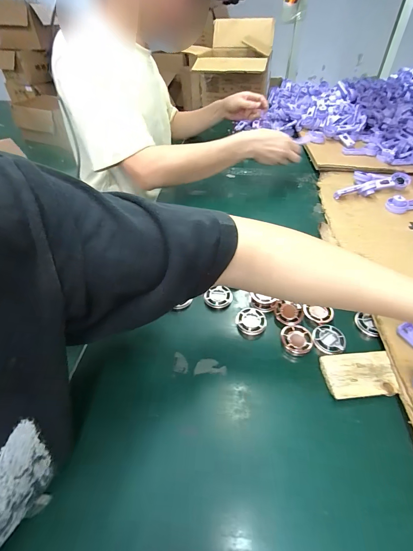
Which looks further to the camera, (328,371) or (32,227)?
(328,371)

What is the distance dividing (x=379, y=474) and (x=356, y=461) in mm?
19

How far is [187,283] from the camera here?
26.9 centimetres

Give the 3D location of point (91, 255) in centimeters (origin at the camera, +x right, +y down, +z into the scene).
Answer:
(-8.1, -1.6, 20.0)

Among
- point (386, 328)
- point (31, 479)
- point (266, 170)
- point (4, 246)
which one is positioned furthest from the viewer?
point (266, 170)

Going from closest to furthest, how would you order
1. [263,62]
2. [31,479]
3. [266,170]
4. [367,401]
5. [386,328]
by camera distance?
[31,479]
[367,401]
[386,328]
[266,170]
[263,62]

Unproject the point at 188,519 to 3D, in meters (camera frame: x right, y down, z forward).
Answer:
(-0.015, 0.206, 0.270)

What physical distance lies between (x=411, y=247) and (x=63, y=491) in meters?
0.57

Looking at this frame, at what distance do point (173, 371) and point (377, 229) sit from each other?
1.462ft

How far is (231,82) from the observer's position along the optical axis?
1.06 metres

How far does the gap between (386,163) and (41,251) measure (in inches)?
31.41

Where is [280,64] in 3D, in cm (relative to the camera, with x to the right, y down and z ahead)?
(41.2, -118.0, 138.3)

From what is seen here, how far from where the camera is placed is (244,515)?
0.885 ft

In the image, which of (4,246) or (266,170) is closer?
(4,246)

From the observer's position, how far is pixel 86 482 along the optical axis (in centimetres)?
28.4

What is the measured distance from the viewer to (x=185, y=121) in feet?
2.90

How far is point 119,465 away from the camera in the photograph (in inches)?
11.54

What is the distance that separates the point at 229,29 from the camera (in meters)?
1.16

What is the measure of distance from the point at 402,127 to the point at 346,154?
156 millimetres

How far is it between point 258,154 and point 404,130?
454 mm

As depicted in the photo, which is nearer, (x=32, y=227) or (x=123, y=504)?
(x=32, y=227)

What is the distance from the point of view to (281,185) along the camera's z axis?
66.9 cm

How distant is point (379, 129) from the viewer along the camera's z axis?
0.74 meters
